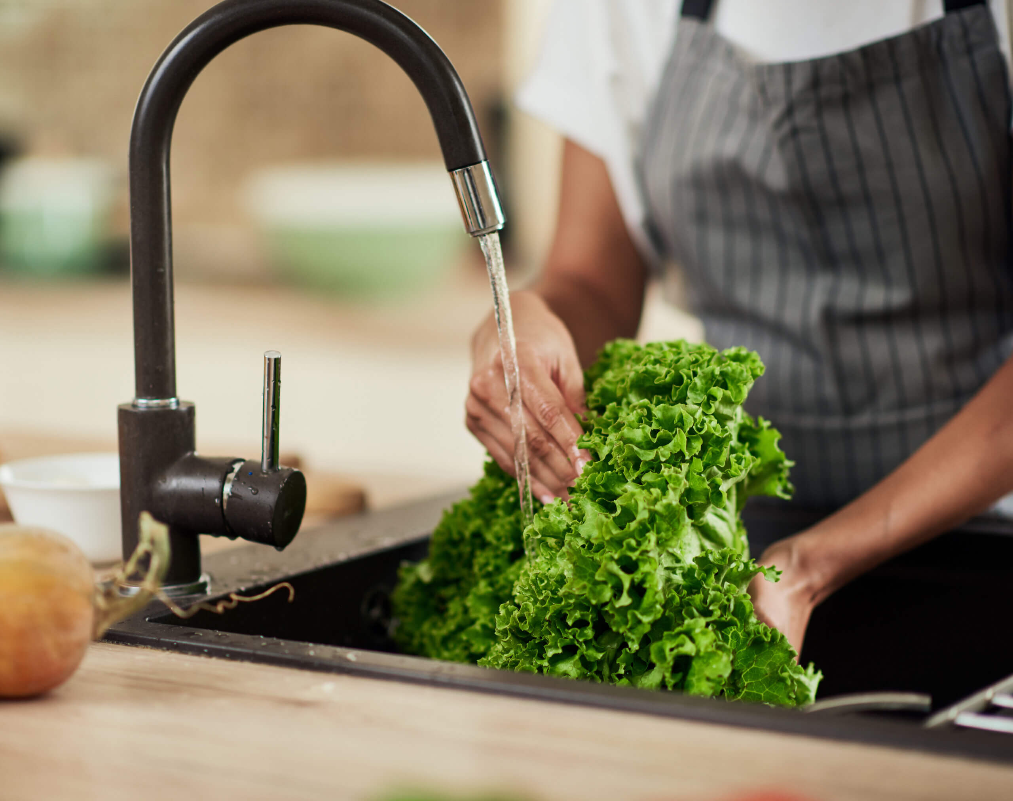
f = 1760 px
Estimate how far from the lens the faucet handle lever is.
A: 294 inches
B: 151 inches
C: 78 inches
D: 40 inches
D
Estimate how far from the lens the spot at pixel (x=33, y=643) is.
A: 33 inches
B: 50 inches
A
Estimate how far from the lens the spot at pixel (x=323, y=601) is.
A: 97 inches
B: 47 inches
B
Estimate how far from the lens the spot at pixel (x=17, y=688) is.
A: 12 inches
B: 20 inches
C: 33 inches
C
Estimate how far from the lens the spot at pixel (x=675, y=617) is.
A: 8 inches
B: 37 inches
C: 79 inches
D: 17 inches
B
